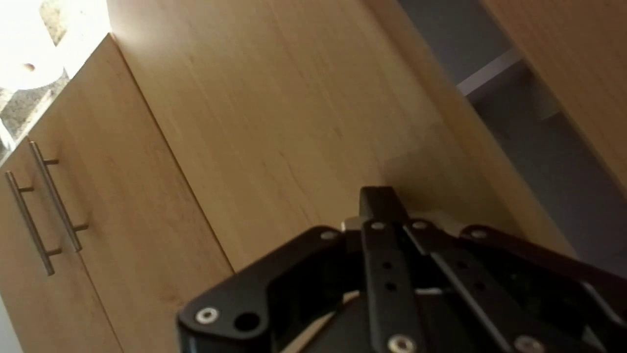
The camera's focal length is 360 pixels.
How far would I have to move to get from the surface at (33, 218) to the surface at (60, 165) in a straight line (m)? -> 0.129 metres
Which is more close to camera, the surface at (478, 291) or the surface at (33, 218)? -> The surface at (478, 291)
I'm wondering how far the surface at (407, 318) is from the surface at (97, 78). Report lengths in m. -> 0.619 metres
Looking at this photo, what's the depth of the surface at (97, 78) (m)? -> 0.551 metres
